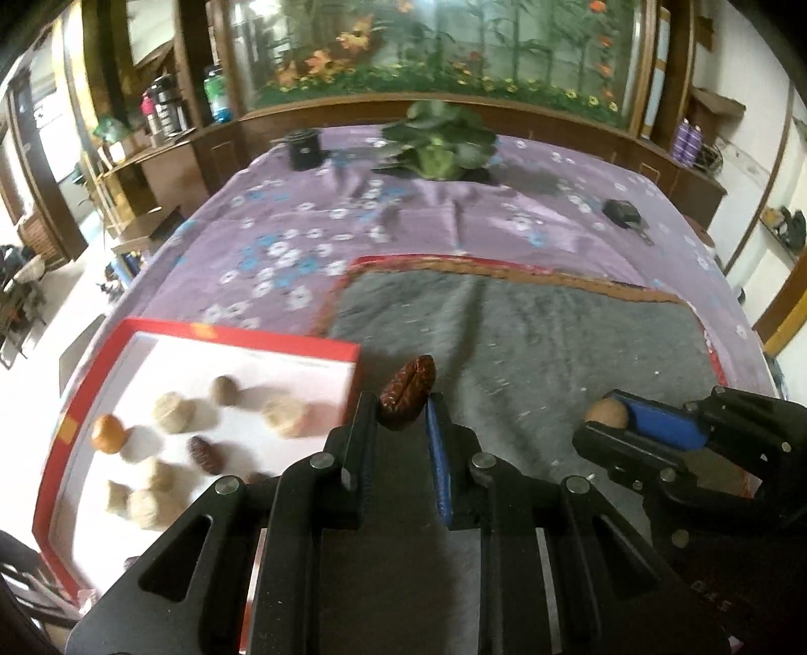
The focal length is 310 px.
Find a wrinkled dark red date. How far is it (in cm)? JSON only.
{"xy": [407, 392], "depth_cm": 11.4}
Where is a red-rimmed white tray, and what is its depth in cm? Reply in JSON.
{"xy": [242, 338], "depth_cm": 20.6}
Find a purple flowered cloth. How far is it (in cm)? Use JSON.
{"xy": [303, 237], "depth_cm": 32.1}
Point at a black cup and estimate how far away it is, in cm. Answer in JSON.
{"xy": [304, 149], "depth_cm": 42.3}
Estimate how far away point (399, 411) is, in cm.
11.0
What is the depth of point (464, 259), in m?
0.27
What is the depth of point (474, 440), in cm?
9.0
